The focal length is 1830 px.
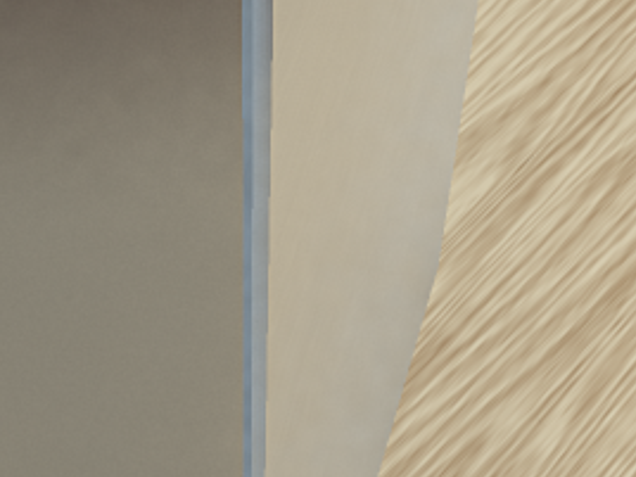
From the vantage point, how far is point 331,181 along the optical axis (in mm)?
430

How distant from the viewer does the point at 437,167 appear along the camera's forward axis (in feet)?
2.455

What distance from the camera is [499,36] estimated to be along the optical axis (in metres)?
0.997

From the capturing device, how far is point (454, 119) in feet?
2.545

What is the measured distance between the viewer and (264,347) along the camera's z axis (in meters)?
0.395
